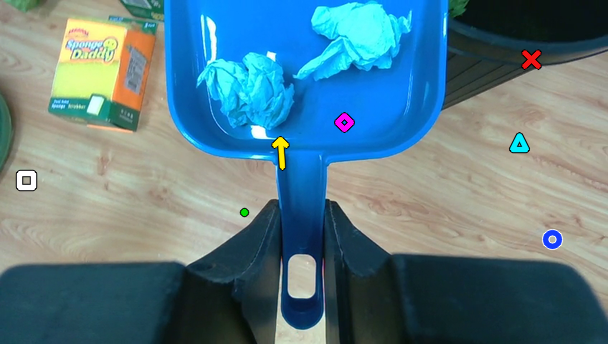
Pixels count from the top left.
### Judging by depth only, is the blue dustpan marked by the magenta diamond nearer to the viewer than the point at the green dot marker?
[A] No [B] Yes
[B]

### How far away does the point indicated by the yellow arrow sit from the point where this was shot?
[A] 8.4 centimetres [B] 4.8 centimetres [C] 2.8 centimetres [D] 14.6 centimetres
[D]

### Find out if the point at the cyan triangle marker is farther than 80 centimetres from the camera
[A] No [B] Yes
[A]

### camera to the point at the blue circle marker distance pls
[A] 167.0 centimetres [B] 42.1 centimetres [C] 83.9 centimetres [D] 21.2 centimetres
[B]

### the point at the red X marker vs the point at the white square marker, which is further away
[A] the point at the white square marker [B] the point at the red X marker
[A]

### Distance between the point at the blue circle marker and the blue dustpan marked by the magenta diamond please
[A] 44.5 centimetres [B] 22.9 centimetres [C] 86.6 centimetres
[A]

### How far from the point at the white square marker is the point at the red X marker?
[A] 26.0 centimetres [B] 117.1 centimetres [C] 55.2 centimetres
[C]

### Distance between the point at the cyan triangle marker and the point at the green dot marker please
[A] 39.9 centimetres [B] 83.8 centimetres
[A]

